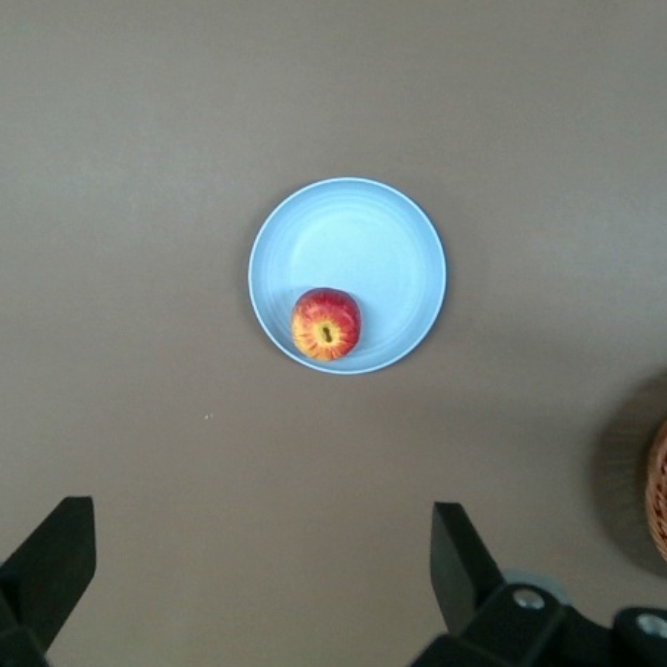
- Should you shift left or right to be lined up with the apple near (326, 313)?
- Right.
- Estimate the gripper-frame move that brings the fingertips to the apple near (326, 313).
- Right: 35 mm, up: 34 mm, forward: 385 mm.
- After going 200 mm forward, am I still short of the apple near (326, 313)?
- Yes.
